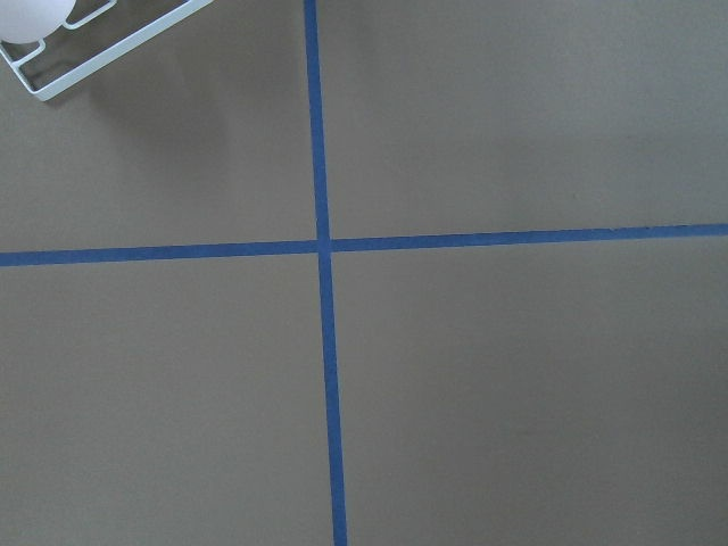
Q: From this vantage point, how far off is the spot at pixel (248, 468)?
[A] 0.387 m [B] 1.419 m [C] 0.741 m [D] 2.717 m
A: A
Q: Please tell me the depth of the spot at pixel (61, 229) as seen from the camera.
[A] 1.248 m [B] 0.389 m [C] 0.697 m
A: B
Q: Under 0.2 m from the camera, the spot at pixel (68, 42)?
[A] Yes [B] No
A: B
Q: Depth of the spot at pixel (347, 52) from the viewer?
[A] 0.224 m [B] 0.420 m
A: B
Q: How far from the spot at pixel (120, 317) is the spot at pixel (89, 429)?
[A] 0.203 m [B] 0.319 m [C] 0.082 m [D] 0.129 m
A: C
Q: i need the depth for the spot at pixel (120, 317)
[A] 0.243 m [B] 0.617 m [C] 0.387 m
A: C
